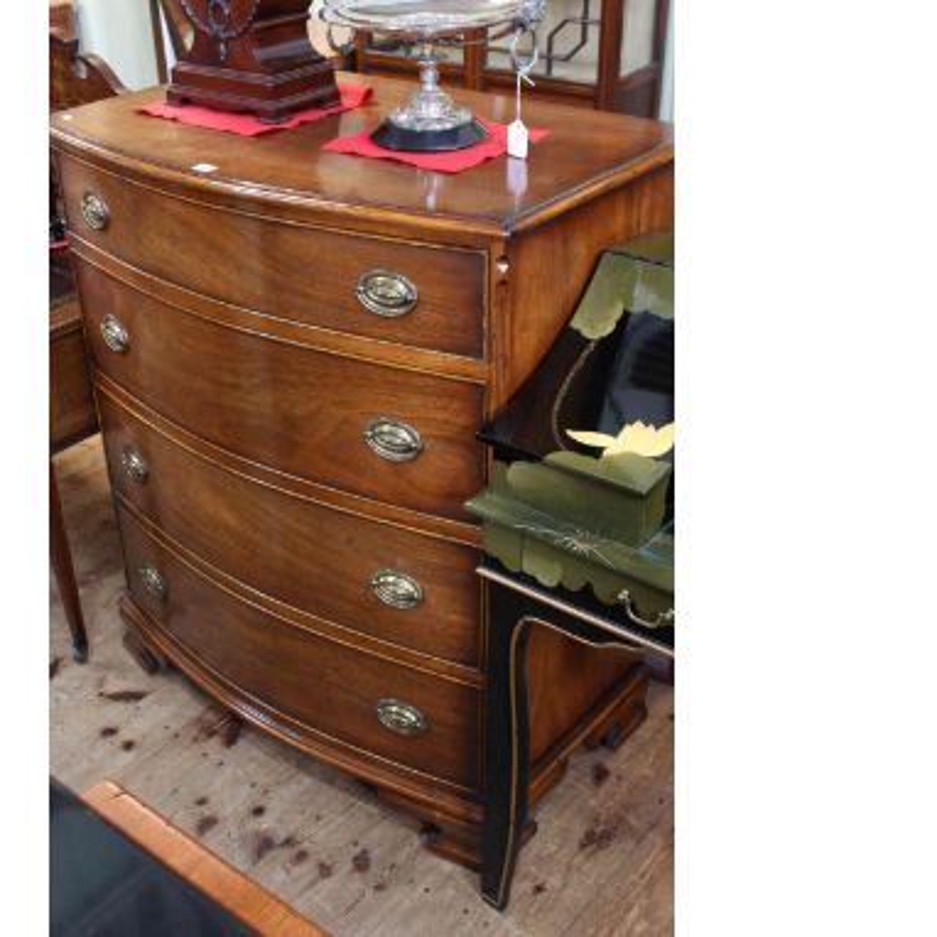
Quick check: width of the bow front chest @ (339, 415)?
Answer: Maybe 0.87m.
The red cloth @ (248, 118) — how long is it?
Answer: 0.34m or so.
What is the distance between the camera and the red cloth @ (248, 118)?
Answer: Depth: 2.52m.
